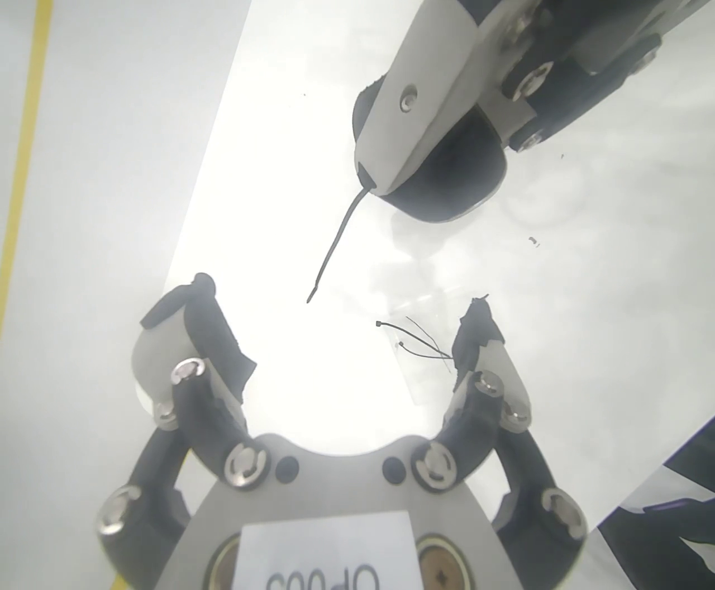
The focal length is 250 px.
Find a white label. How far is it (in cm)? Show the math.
Pixel: (366, 552)
Opposite edges: (239, 550), (415, 550)
Size in pixels = 415 - 239 = 176 px
True size ≈ 3.3 cm
Depth = focal length * true size / size in pixels = 250 * 3.3 / 176 = 4.7 cm
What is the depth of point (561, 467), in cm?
26.2
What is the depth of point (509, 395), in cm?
8.0
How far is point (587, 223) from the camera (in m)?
0.229
